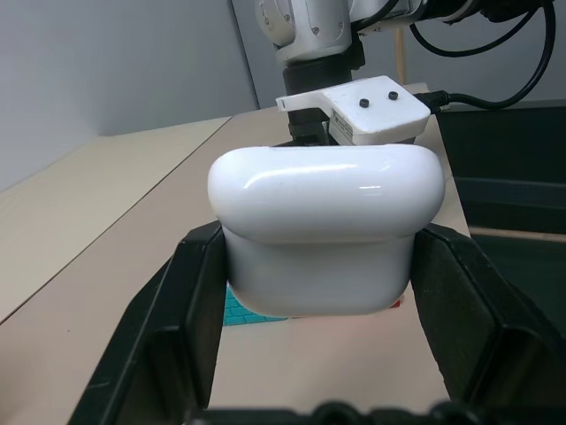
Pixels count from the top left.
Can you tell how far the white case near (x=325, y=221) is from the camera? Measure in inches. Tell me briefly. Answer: Close to 2.9 in.
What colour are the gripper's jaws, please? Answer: Black
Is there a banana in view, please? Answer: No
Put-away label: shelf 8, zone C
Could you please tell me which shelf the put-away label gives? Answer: The label gives shelf 8.
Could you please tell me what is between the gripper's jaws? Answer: A glossy white rounded object
